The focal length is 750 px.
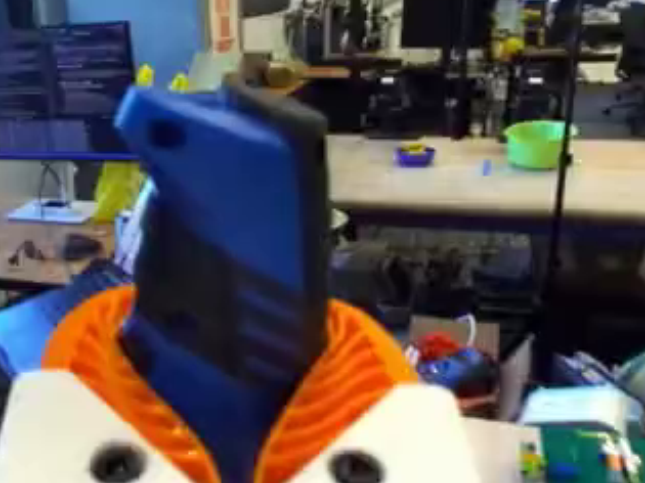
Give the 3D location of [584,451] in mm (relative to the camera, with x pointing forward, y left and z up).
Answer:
(873, -285, -233)

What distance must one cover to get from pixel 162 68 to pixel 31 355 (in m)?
2.24

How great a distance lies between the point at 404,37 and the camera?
552.5cm

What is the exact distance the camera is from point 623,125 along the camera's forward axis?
21.195ft

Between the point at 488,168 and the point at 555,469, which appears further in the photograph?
the point at 488,168

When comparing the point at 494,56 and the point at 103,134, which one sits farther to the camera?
the point at 494,56

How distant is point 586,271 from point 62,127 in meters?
1.72

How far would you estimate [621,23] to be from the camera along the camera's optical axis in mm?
7839

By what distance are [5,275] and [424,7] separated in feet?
14.51

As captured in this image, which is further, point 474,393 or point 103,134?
point 103,134

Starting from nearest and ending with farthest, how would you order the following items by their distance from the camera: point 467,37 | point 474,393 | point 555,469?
1. point 555,469
2. point 474,393
3. point 467,37

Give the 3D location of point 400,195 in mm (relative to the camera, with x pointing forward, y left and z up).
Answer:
(2281, -223, 136)

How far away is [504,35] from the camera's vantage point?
583.6cm

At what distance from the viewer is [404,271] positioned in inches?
114.18

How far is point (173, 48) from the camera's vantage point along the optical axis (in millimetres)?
3087

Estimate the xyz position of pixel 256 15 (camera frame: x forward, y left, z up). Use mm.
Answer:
(6293, 558, 1897)

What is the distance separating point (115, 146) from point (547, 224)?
119.2 centimetres

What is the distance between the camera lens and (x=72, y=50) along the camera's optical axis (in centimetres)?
187.9

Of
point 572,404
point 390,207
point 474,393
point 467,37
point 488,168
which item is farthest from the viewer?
point 467,37

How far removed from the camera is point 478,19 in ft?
18.11

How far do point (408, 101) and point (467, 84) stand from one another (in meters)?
2.20

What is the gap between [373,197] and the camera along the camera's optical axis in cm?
225.9

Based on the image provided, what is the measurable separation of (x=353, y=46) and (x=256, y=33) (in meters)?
1.89
